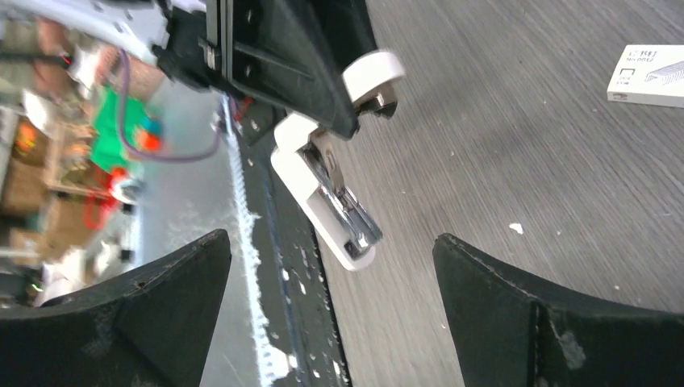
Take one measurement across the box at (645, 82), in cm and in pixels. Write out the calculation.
True span ≈ 3.5 cm
Edges: (645, 45), (645, 103)
Span in pixels = 103 - 45 = 58 px
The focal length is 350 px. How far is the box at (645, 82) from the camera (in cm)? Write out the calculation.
Depth = focal length × true span / span in pixels = 350 × 3.5 / 58 = 21.1 cm
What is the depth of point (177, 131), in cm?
71.7
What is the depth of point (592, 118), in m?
0.238
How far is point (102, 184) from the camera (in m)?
2.863
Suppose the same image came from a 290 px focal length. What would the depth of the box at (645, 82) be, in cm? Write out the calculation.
Depth = focal length × true span / span in pixels = 290 × 3.5 / 58 = 17.5 cm
